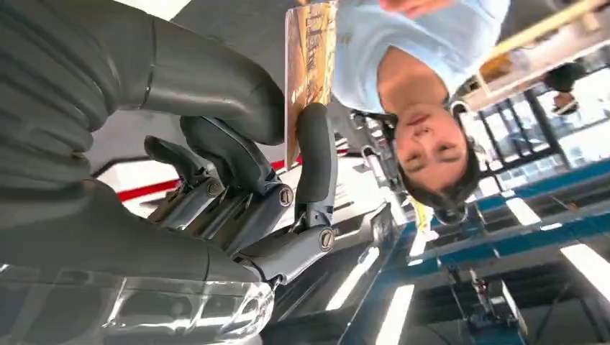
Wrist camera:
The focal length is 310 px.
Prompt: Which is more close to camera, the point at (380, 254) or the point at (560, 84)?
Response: the point at (560, 84)

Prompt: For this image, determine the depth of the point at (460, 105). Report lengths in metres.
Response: approx. 1.69 metres

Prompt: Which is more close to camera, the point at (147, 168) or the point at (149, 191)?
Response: the point at (149, 191)

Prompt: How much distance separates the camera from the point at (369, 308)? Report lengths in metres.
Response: approx. 3.58 metres

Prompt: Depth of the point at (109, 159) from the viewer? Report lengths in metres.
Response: approx. 3.10 metres

